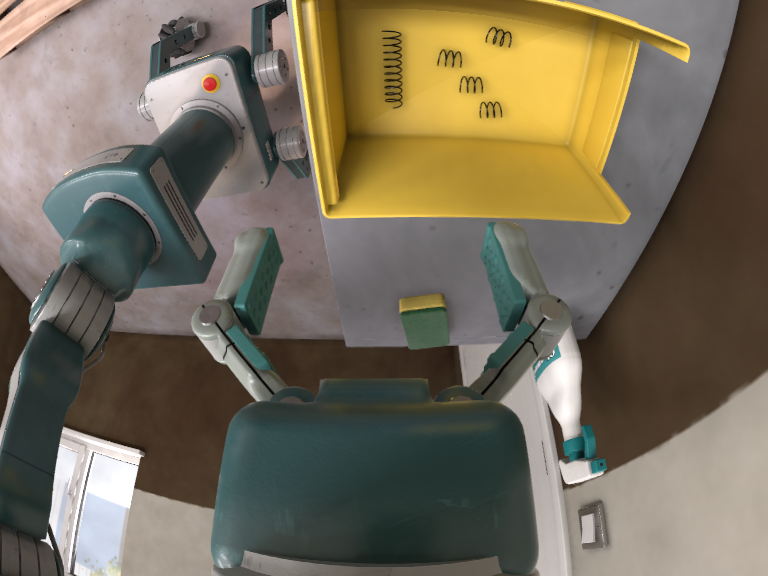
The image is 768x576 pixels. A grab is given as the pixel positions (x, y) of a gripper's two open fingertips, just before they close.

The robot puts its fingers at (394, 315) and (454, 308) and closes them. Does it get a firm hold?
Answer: Yes

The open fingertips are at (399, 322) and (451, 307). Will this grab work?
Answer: Yes

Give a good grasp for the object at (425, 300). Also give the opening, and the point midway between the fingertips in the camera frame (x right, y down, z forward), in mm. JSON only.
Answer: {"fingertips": [[397, 320], [453, 313]], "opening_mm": 86, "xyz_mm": [62, 43, 526]}

